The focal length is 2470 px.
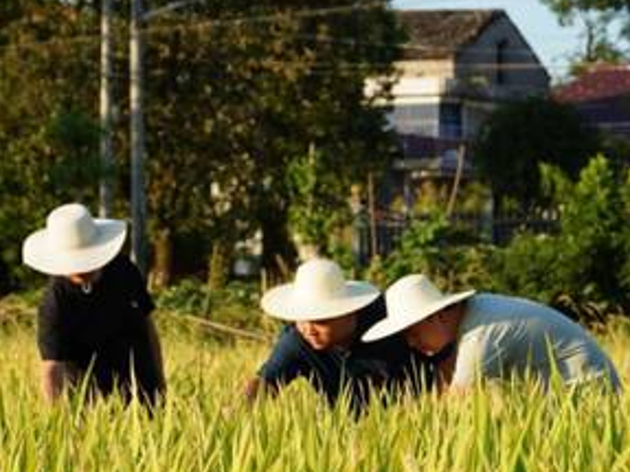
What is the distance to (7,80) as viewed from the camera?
3884cm

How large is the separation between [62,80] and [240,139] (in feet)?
10.4

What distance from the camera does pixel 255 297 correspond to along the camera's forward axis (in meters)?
22.3

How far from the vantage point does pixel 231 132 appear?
123 ft

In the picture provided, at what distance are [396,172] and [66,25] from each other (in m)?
21.3

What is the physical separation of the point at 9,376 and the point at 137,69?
83.3ft

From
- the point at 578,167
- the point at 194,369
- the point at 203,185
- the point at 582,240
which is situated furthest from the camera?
the point at 578,167

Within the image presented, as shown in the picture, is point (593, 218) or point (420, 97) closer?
point (593, 218)

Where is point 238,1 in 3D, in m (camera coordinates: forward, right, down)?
(38.59, -1.20, -3.67)

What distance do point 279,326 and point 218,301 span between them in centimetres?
275

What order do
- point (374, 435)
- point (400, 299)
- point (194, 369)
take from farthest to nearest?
1. point (194, 369)
2. point (400, 299)
3. point (374, 435)

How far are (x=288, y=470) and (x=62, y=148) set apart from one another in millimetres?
28495

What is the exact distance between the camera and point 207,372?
39.7 feet

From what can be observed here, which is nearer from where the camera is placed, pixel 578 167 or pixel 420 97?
pixel 578 167

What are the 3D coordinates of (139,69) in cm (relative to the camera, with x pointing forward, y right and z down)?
(3536, -251, -238)

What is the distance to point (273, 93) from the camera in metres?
37.8

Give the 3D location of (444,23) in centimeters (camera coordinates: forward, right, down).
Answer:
(7045, 370, -608)

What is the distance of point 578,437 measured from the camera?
5.21 metres

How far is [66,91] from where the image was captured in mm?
38594

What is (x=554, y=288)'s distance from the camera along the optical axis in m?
20.2

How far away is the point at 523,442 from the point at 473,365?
2203 mm

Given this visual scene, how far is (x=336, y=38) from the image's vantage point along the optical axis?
125ft

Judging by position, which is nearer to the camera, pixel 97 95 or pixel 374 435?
pixel 374 435
